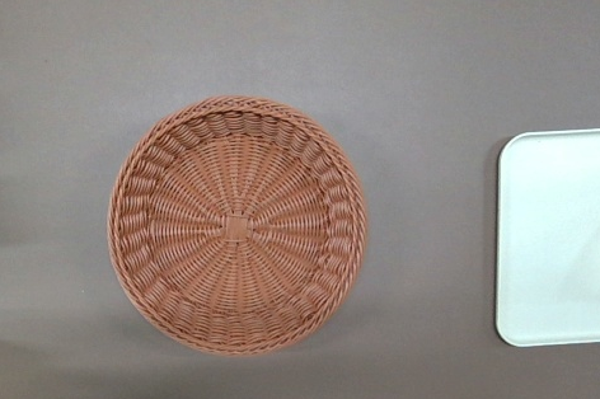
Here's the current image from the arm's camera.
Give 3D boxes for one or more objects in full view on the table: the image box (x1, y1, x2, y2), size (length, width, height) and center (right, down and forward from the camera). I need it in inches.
round wicker basket: [108, 97, 366, 355]; [11.2, 11.2, 2.4]; [-2.9, 1.4, 22.8] in

